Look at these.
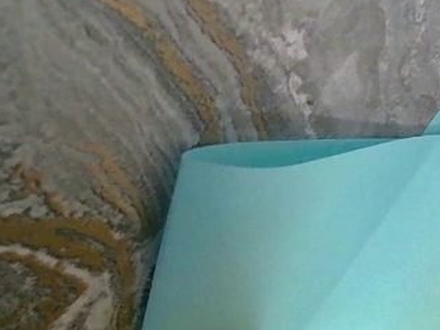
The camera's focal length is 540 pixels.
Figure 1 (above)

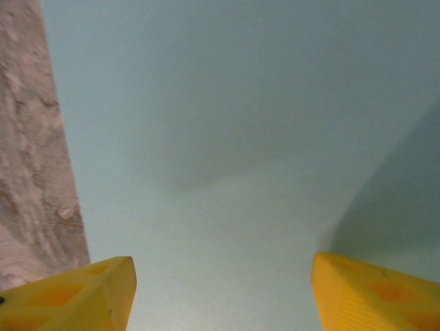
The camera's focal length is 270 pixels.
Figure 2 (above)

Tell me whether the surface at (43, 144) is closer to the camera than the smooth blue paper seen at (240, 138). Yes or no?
no
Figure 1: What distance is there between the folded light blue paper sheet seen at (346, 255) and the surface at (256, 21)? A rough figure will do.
I get 2 inches.
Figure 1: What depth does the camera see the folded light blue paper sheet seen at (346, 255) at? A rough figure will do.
Approximately 4 inches.
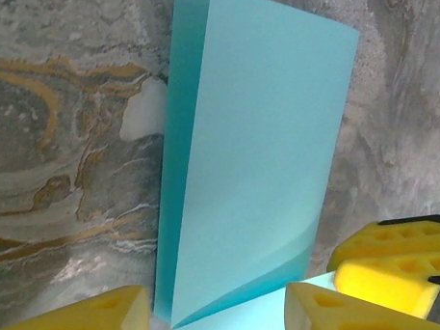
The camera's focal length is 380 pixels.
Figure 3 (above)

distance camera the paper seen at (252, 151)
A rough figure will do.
Approximately 5 inches.
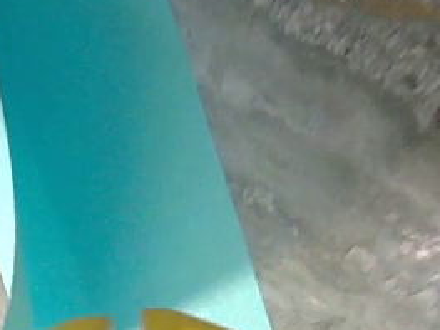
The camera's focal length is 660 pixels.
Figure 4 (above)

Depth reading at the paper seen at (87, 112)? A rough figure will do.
Looks like 6 inches.
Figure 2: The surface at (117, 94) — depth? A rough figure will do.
Maybe 5 inches.
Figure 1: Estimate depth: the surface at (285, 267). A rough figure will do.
3 inches or so.
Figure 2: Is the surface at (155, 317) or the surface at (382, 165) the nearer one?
That would be the surface at (382, 165).
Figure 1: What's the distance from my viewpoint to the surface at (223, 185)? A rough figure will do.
Somewhere near 3 inches.
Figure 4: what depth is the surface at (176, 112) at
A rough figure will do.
Estimated at 5 inches.
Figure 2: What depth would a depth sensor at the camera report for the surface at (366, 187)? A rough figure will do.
The depth is 3 inches.
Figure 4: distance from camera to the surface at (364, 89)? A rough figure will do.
About 4 inches from the camera.
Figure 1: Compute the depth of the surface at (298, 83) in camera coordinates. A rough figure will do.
Its depth is about 3 inches.
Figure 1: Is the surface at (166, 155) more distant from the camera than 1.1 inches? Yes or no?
yes
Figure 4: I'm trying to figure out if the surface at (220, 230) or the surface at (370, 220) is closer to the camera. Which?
The surface at (370, 220) is closest.
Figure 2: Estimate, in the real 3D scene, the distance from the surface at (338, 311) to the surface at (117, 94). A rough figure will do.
That's roughly 5 inches.
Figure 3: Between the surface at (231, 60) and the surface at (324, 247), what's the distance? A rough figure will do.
About 6 inches, straight-line.
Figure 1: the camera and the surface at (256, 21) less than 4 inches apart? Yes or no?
yes
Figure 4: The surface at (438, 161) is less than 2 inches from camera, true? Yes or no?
no
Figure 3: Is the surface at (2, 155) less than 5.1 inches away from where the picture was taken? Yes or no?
yes
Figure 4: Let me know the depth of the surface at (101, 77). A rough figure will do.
About 6 inches.
